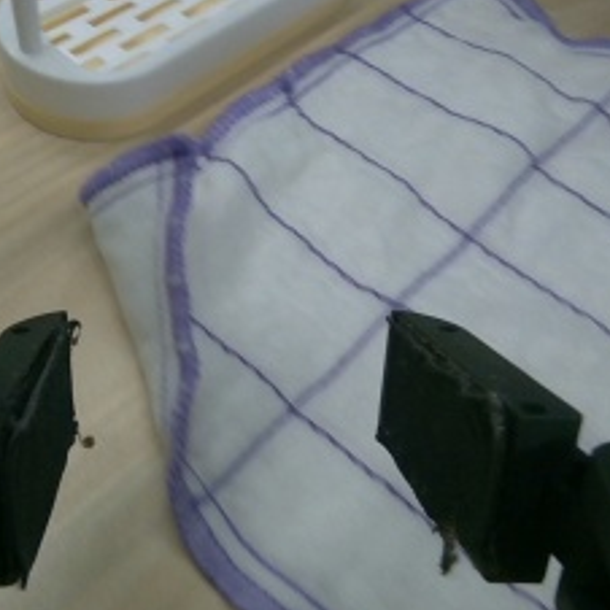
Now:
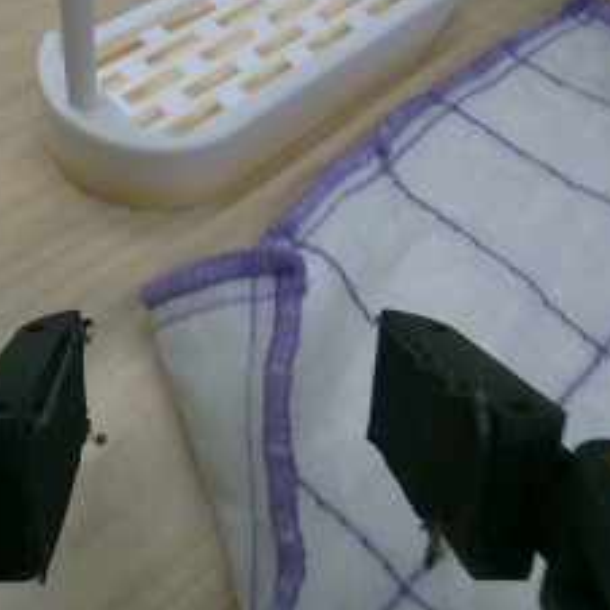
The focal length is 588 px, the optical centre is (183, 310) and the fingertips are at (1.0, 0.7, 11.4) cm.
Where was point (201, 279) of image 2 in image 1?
[121, 169]
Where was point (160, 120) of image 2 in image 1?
[100, 67]
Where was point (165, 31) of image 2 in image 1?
out of view
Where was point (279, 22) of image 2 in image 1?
out of view
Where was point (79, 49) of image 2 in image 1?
[24, 1]
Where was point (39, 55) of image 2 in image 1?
out of view
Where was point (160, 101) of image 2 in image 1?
[101, 53]
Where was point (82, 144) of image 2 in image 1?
[30, 81]
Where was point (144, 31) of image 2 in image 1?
out of view
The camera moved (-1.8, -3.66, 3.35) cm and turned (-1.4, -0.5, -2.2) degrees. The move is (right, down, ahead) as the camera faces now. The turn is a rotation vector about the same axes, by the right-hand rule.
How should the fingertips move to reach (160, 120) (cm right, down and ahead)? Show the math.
Match in image 1: (100, 67)
Lens distortion: small
Corrected for the turn = (100, 67) rotated by (1.4, 0.5, 2.2) degrees = (114, 47)
Shift in y = 47 - 120 = -73 px
Pixels from centre = 47 - 310 = -263 px
Depth = (focal length * move down - pixels from centre * move ahead) / shift = (588 * (-3.66) - (-263) * 3.35) / (-73) = (-2152.08 - (-881.05)) / (-73) = -1271.03 / (-73) = 17.4 cm
Right of the camera = (x - centre x) * depth / focal length = (160 - 183) * 17.4 / 588 = -0.7 cm
Down from the camera = (y - centre y) * depth / focal length = (120 - 310) * 17.4 / 588 = -5.6 cm
From the fingertips = (right, down, depth) - fingertips = (-0.7, -5.6, 17.4) - (1.0, 0.7, 11.4) = (-1.7, -6.3, 6.0) cm
Would the fingertips close on that exact spot? no
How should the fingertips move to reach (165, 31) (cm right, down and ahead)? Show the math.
Match in image 1: out of view, so can't triangulate
Estimated depth ≈ 18.9 cm
Right of the camera = (x - centre x) * depth / focal length = (165 - 183) * 18.9 / 588 = -0.6 cm
Down from the camera = (y - centre y) * depth / focal length = (31 - 310) * 18.9 / 588 = -9.0 cm
From the fingertips = (right, down, depth) - fingertips = (-0.6, -9.0, 18.9) - (1.0, 0.7, 11.4) = (-1.6, -9.7, 7.5) cm
Would the fingertips close on that exact spot? no
